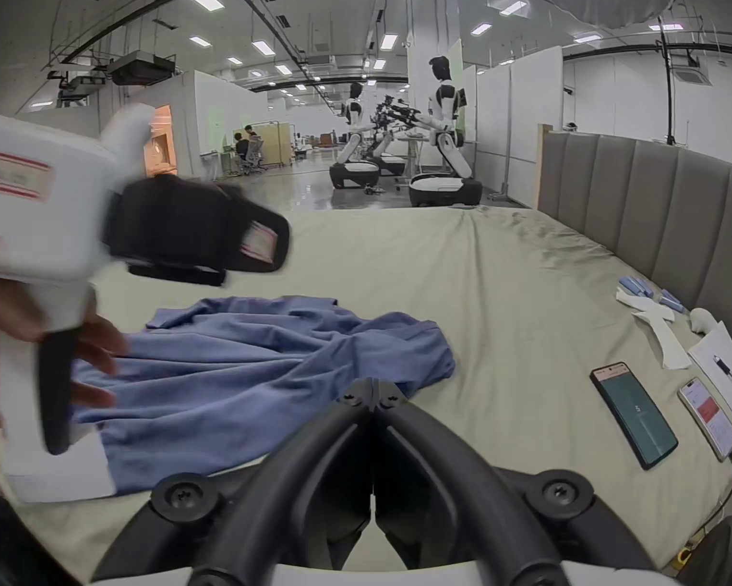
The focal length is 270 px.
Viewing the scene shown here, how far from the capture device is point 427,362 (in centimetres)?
30.7

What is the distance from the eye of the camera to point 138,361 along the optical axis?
11.63 inches

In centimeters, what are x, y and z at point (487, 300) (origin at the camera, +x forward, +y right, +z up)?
(45.5, 21.5, -1.7)

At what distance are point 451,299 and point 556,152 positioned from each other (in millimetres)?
865

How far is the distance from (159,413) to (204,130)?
8.086 m

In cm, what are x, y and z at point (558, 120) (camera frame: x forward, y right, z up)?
(177.4, 181.0, 156.3)

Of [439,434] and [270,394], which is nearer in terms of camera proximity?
[439,434]

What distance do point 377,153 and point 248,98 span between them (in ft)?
18.002

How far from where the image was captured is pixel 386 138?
4523 mm

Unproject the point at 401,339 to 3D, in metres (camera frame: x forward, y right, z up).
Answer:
(0.329, 0.043, -0.057)

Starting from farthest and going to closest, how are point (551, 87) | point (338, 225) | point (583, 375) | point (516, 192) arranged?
point (516, 192) > point (551, 87) > point (338, 225) > point (583, 375)

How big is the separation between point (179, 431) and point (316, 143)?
8.469m

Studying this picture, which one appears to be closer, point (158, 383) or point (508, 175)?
point (158, 383)

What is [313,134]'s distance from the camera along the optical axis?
7167 millimetres

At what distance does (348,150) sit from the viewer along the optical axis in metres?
3.623

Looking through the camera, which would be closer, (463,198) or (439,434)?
(439,434)

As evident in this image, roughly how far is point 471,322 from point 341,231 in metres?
0.504

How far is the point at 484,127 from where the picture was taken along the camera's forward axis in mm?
3267

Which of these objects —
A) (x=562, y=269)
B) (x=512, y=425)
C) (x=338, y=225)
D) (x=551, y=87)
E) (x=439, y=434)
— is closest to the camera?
(x=439, y=434)

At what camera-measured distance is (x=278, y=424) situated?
0.811 ft

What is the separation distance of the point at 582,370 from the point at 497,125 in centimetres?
380.8

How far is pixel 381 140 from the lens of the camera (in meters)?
4.682

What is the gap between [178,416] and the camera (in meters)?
0.242
